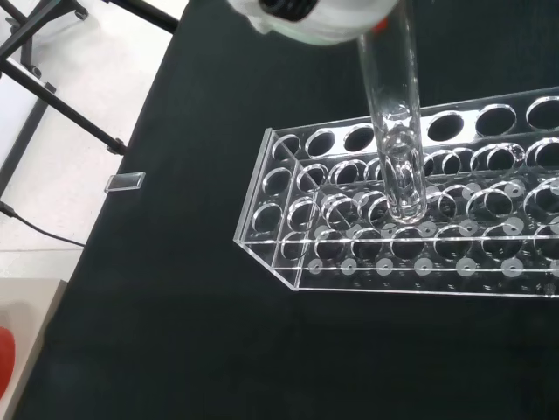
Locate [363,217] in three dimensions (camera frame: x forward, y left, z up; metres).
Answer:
(0.350, -0.054, -0.004)

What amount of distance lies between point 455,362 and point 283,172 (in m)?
0.14

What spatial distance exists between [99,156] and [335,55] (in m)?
1.66

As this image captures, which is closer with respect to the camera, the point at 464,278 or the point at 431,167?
the point at 464,278

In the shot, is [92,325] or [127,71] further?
[127,71]

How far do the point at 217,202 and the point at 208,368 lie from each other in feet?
0.45

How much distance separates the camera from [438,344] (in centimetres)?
29.4

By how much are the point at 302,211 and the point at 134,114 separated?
5.760 feet

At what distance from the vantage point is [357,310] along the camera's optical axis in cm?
32.8

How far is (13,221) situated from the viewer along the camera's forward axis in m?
2.06

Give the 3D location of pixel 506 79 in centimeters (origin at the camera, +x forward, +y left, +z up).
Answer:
(35.9, -14.9, 8.8)

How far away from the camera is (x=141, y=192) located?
491 mm

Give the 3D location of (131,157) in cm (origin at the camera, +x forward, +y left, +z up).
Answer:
(52.7, 14.8, 5.3)

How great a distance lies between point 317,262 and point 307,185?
0.05m

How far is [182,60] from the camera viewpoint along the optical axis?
56.8 cm

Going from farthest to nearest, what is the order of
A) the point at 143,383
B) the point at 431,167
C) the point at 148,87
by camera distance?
the point at 148,87
the point at 143,383
the point at 431,167

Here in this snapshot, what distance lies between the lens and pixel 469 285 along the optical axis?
30.1cm

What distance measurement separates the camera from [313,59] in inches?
18.37

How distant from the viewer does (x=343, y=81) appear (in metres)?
0.43

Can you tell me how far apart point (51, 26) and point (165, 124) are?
264.0cm

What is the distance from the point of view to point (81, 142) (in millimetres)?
2066

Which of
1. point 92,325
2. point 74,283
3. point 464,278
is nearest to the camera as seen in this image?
point 464,278

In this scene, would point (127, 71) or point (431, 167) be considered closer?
point (431, 167)
